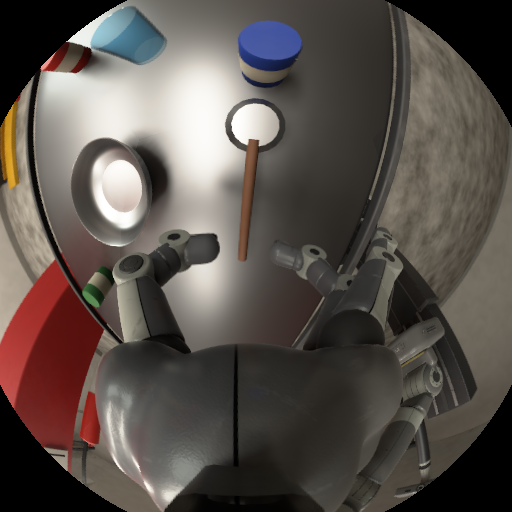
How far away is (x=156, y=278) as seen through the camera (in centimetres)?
9.9

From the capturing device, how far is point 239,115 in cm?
16.3

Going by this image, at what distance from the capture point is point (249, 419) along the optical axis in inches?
0.70

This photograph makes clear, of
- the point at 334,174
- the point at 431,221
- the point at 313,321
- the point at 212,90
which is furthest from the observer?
the point at 431,221

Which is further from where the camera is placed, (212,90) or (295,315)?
(295,315)

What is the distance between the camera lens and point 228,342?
536 millimetres

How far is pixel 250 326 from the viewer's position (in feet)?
1.542

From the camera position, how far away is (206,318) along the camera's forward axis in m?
0.442

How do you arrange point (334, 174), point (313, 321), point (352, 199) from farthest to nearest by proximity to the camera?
point (313, 321)
point (352, 199)
point (334, 174)

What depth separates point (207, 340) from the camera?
529 millimetres

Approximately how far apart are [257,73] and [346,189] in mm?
216

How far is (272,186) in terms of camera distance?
242mm

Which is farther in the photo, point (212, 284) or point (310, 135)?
point (212, 284)

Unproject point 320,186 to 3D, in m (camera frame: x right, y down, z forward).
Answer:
(0.101, -0.108, 0.242)

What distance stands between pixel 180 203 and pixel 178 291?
21.7cm

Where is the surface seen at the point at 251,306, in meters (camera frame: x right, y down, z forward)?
(-0.011, 0.124, 0.411)

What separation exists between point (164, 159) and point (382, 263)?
0.284 meters

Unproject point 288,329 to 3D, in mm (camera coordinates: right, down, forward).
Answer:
(100, 226, 491)

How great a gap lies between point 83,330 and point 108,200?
1542mm

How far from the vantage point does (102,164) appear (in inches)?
7.03

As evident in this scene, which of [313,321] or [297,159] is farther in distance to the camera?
[313,321]

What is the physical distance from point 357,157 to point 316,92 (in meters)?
0.119

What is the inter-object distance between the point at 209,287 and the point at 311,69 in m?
0.443
